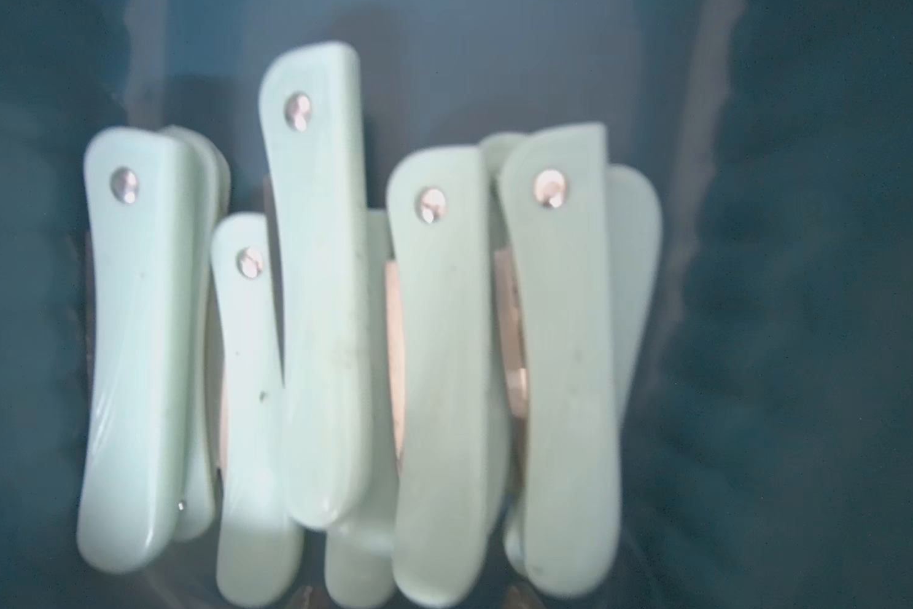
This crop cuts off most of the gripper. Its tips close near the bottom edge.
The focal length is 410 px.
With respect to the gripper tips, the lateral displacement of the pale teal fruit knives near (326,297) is 0.8 inches to the left.
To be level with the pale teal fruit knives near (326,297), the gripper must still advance 0.9 inches.
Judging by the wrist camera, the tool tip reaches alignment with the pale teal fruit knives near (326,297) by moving up.
